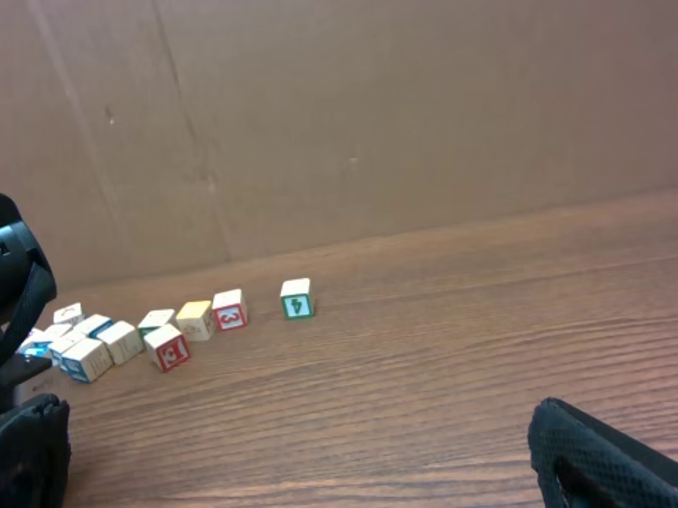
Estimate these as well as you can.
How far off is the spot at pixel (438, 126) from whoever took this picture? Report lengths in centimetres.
57.8
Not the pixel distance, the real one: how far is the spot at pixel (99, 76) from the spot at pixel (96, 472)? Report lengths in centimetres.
44.1
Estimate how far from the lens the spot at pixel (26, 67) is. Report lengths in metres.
0.524
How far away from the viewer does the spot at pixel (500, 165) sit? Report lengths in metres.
0.604
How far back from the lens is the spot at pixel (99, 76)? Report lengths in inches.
21.0
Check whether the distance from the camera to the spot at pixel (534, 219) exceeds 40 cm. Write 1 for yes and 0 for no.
1
